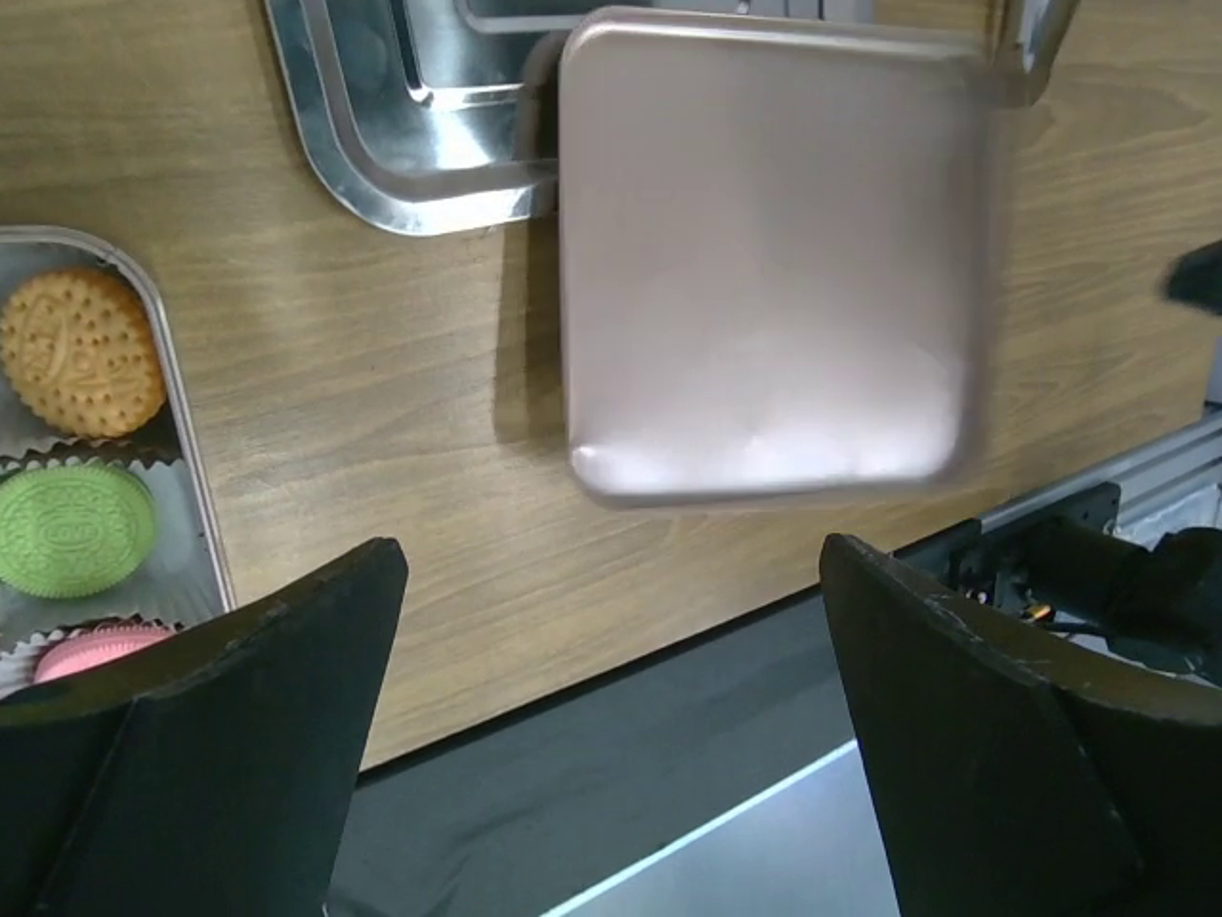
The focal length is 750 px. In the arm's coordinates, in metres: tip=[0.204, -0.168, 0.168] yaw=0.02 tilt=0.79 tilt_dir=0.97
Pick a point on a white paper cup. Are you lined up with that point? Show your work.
White paper cup: at (146, 480)
Going straight down, the gripper lands at: (396, 409)
Gap right in the image ≈ -0.082 m
Gap up in the image ≈ -0.010 m
Image right, in the arm's axes = (cos(yaw), sin(yaw)) = (cos(0.02), sin(0.02)) = (1.000, 0.020)
Image up, in the arm's axes = (-sin(yaw), cos(yaw)) = (-0.020, 1.000)
Move = gap right * image right + gap up * image up = -0.082 * (1.000, 0.020) + (-0.010) * (-0.020, 1.000) = (-0.082, -0.012) m
New position = tip + move = (0.204, -0.168) + (-0.082, -0.012) = (0.122, -0.180) m
Distance to move = sqrt((-0.082)^2 + (-0.012)^2) = 0.083 m
Lined up (within 0.02 m)? 0.083 >= 0.02, so no
